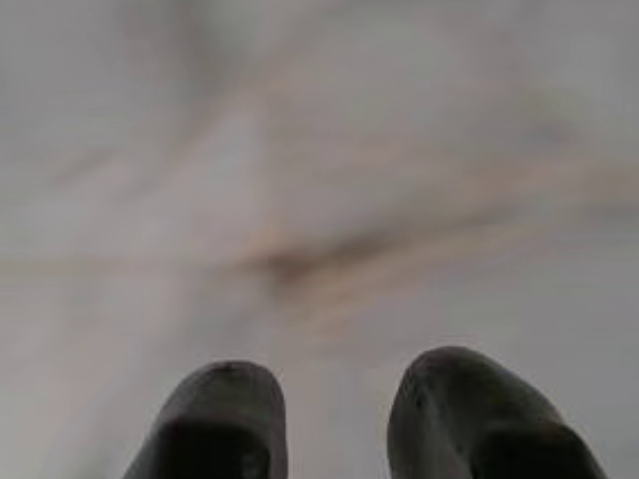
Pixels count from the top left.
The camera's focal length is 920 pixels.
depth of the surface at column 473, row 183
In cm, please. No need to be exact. 80cm
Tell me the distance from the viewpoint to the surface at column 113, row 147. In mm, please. 805mm
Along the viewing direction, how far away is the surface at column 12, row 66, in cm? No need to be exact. 82cm
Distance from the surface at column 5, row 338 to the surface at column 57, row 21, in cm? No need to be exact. 29cm
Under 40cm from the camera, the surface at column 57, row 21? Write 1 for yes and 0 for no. 0
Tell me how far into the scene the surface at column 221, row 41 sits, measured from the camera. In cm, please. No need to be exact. 82cm
